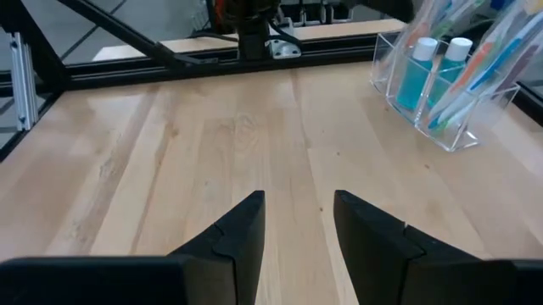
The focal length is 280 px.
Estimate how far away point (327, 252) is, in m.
0.253
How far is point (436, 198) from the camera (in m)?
0.286
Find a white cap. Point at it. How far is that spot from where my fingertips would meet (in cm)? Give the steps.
Where the fingertips would meet: pixel (299, 201), depth ≈ 10.9 cm
White cap: pixel (461, 45), depth ≈ 31.9 cm
Ahead = object depth - fingertip depth = 31.9 - 10.9 = 21.0 cm
Right of the fingertips ≈ 20.9 cm
Down from the fingertips ≈ -14.6 cm
Straight-line distance = sqrt(ahead^2 + right^2 + down^2) = sqrt(21.0^2 + 20.9^2 + (-14.6)^2) = 33.0 cm
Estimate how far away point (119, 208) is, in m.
0.305
